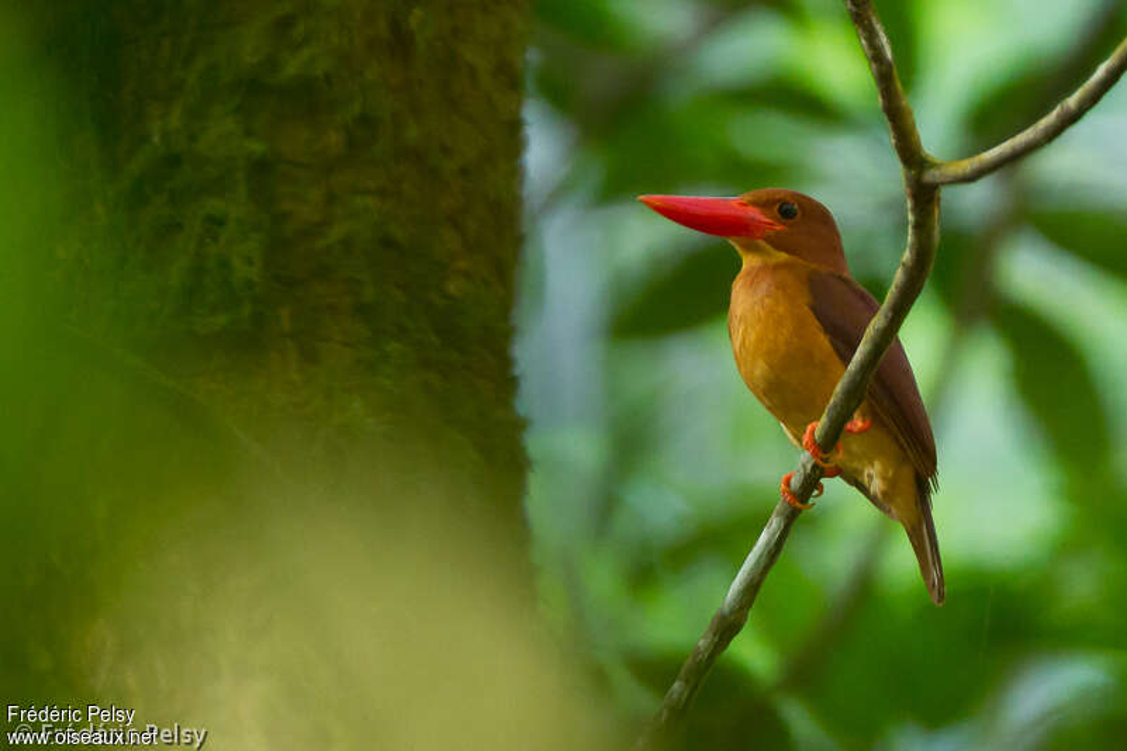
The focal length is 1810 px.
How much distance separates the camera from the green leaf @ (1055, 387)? 107.3 cm
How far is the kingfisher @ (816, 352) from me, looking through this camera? 87.8 cm
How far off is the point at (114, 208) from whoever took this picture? 73.6 cm
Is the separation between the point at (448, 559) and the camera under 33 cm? nope
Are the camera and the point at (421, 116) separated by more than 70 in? nope
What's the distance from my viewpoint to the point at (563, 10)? 121.3 cm
